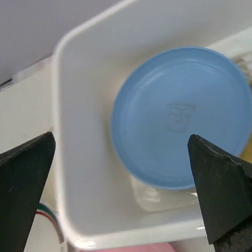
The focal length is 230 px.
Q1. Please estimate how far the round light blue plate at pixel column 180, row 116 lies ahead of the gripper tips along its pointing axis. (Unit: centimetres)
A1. 12.2 cm

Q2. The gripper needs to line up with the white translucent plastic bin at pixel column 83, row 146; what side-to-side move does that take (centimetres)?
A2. 5.6 cm to the left

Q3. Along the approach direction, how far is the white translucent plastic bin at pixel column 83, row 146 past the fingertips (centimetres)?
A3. 7.8 cm

